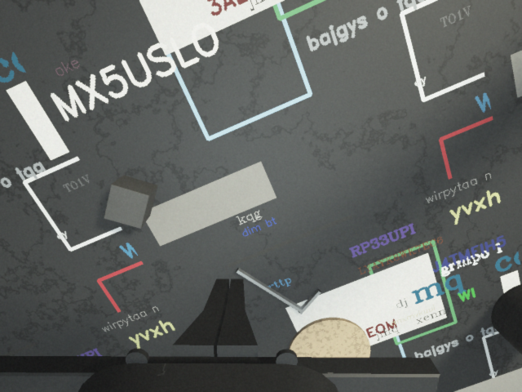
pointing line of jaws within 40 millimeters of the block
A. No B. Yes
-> A
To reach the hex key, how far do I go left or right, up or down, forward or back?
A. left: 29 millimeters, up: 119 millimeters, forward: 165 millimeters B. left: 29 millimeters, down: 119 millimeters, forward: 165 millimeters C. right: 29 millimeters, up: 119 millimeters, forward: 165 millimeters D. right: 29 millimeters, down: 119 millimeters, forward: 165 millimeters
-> D
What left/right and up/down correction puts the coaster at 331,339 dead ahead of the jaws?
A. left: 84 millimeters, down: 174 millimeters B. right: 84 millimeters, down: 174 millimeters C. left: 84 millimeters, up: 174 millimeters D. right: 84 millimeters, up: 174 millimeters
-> B
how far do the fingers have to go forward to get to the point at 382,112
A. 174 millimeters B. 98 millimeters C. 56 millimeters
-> A
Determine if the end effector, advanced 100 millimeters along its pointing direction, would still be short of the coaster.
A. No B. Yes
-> B
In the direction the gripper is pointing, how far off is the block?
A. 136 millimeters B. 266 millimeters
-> A
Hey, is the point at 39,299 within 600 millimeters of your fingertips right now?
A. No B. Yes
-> B
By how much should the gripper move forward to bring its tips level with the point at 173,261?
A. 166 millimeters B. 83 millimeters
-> A
